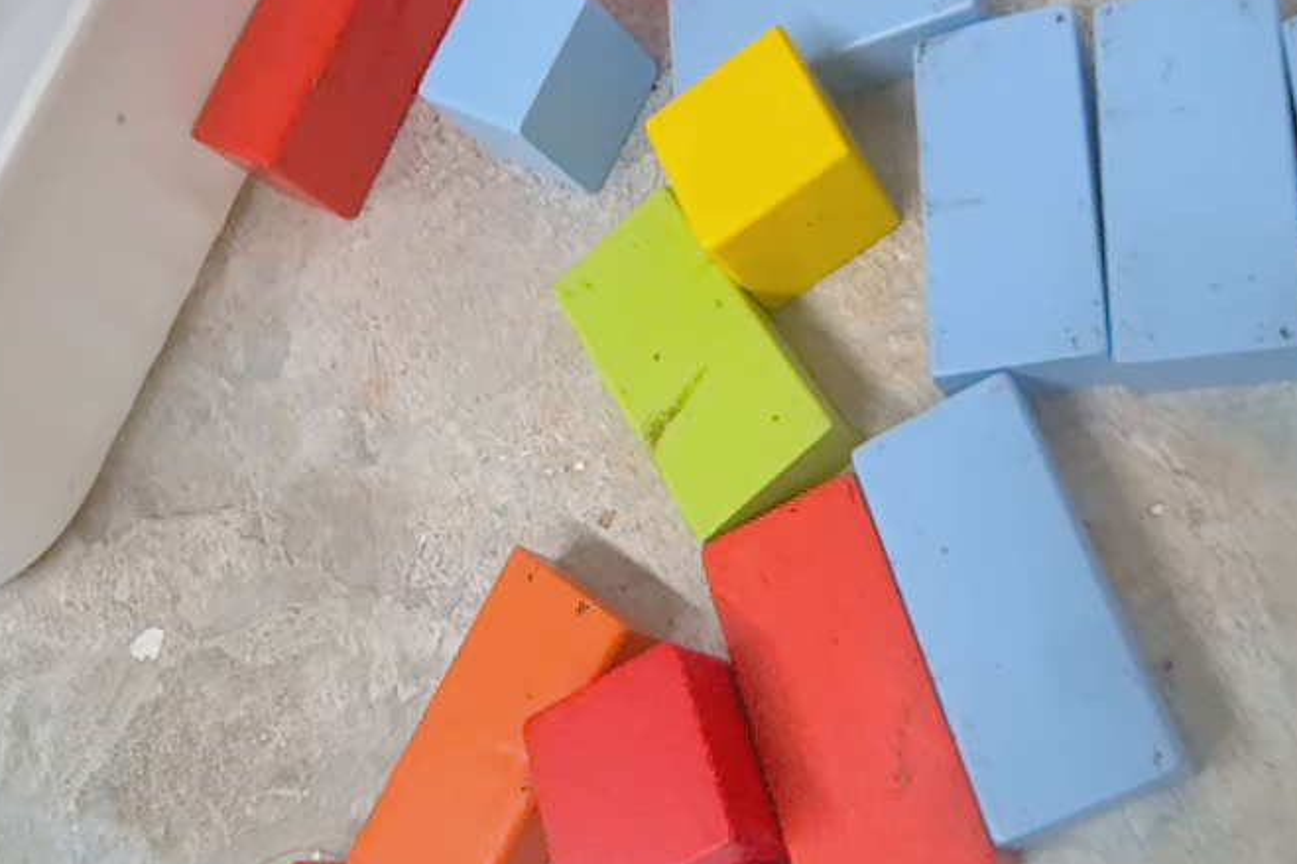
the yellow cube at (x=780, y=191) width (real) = 3 cm
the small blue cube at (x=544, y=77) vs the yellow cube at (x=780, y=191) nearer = the yellow cube
